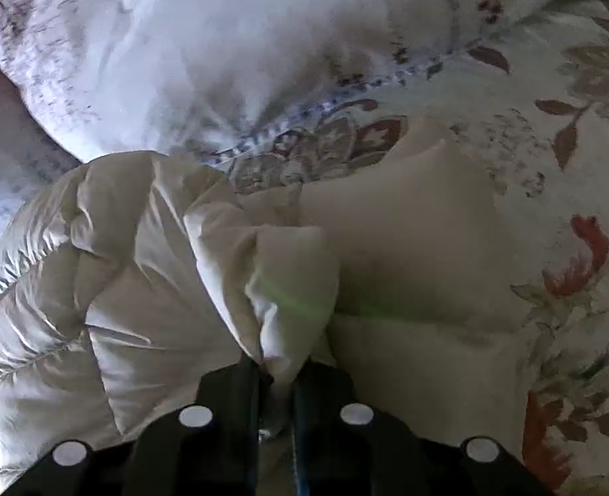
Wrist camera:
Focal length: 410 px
- What's the z-distance of the point at 420,446 from the camera?
[A] 15.8 cm
[B] 7.4 cm
[C] 71.9 cm
[D] 33.7 cm
- [B]
- How far away does the point at 548,60 sit from the point where this was shot?
[A] 76.3 cm
[B] 20.7 cm
[C] 31.9 cm
[D] 49.4 cm
- [B]
- What's the camera depth reading for the point at 522,118?
[A] 12.4 cm
[B] 20.7 cm
- [B]
- How far from the camera would you say the point at 266,160 is?
[A] 9.5 cm
[B] 16.4 cm
[C] 28.4 cm
- [C]
- Checking: how far is the point at 549,86 from my camera right now?
[A] 20.2 cm
[B] 35.7 cm
[C] 11.4 cm
[D] 6.5 cm
- [A]
- The point at 518,110 — depth?
[A] 20.9 cm
[B] 14.0 cm
- [A]
- Is the point at 219,88 less than 50 cm from the camera?
[A] Yes
[B] No
- [A]
- How far is the point at 266,160 from the point at 548,60?
[A] 31.2 cm
[B] 20.7 cm
[C] 13.7 cm
[D] 9.1 cm
- [B]
